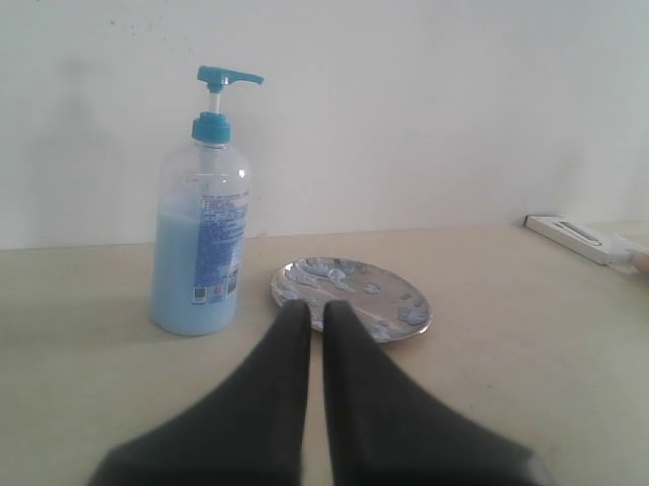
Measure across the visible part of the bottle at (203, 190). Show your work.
Actual size ≈ 27.4 cm
Opposite edges: (187, 335), (218, 67)
Apparent size = √((218 − 187)² + (335 − 67)²) = 270 px
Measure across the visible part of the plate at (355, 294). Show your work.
Actual size ≈ 20.2 cm
Opposite edges: (270, 283), (431, 313)
Apparent size = √((431 − 270)² + (313 − 283)²) = 164 px
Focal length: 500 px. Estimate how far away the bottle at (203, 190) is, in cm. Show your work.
Depth = focal length × actual size ÷ apparent size = 500 × 27.4 ÷ 270 = 50.7 cm
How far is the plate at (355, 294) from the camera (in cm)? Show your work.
Depth = focal length × actual size ÷ apparent size = 500 × 20.2 ÷ 164 = 61.6 cm
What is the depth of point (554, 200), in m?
1.137
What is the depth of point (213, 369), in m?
0.482
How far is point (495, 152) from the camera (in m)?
0.970
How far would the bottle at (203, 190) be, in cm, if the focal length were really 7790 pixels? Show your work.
Depth = focal length × actual size ÷ apparent size = 7790 × 27.4 ÷ 270 = 790.5 cm
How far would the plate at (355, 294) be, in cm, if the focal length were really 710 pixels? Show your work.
Depth = focal length × actual size ÷ apparent size = 710 × 20.2 ÷ 164 = 87.5 cm
